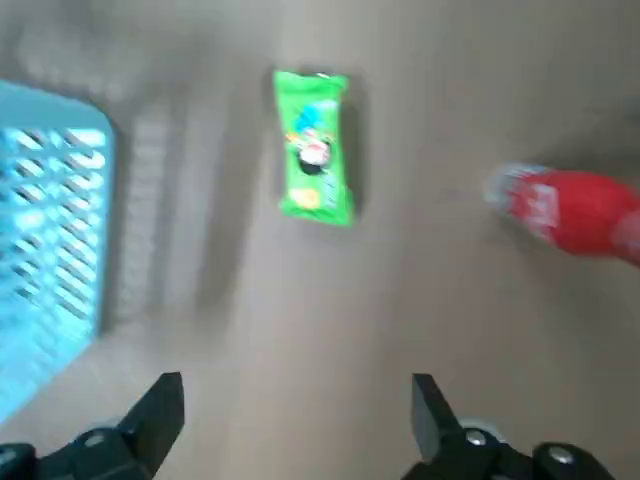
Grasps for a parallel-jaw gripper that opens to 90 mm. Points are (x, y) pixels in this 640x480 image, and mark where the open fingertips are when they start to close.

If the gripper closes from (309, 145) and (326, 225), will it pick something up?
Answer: No

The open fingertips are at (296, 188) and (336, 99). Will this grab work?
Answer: No

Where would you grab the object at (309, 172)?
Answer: [[280, 150], [354, 148]]

